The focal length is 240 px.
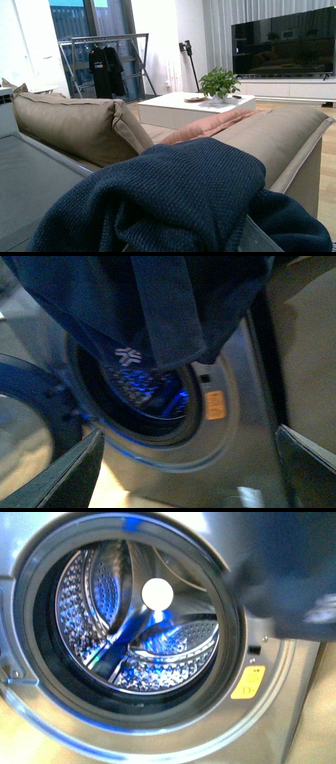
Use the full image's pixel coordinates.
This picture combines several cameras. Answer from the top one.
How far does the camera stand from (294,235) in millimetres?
96

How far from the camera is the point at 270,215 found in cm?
9.8

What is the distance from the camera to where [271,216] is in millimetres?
98

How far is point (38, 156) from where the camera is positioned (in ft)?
1.441

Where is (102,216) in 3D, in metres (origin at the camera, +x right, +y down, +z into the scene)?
(-0.020, 0.028, 0.074)

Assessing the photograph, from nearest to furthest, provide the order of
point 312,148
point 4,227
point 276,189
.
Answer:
point 4,227 → point 276,189 → point 312,148

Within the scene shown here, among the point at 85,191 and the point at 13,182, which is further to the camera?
the point at 13,182

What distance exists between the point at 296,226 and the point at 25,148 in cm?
52.6

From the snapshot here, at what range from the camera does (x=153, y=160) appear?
0.074m

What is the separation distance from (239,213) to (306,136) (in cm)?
89.7

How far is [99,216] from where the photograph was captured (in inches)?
2.91

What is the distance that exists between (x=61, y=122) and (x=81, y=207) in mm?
742

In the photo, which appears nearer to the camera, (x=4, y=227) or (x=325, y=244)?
(x=325, y=244)

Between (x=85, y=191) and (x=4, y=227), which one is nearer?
(x=85, y=191)

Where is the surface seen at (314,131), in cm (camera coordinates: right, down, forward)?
(53.5, 2.1, 89.1)

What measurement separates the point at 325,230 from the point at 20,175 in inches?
15.93

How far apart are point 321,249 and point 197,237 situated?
63 mm

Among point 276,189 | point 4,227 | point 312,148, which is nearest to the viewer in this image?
point 4,227

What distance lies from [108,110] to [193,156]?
0.572 meters

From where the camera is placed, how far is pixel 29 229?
0.778 feet

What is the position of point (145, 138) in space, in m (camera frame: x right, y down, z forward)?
(-0.067, 0.037, 0.719)

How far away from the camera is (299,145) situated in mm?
785

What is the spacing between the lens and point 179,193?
2.55 inches
